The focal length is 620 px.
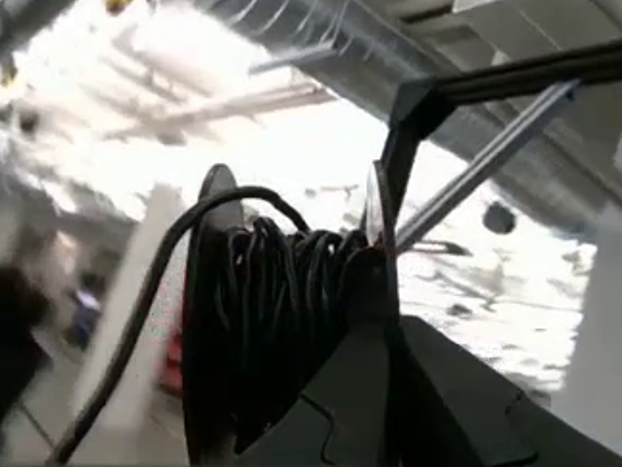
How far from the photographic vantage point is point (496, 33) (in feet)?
6.80

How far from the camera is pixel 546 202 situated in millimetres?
3674

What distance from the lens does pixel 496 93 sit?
66.7cm

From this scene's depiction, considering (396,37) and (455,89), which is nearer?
(455,89)

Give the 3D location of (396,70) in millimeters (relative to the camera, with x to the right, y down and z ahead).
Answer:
(412, -787, 2988)

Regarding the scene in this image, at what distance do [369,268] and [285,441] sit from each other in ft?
0.19

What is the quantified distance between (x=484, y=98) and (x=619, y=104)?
303.6cm

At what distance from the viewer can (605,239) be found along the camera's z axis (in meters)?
3.46

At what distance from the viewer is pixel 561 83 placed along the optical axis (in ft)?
1.97

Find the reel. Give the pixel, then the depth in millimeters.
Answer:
(275, 316), 118 millimeters

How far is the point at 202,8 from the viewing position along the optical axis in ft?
8.62

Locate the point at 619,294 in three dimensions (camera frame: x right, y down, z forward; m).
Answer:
(1.662, 0.331, 3.301)

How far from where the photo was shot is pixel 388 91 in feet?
10.01

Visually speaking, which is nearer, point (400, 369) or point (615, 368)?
point (400, 369)

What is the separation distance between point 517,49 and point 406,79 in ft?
3.13

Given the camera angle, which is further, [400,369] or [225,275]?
[225,275]

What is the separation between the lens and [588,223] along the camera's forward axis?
3675 mm
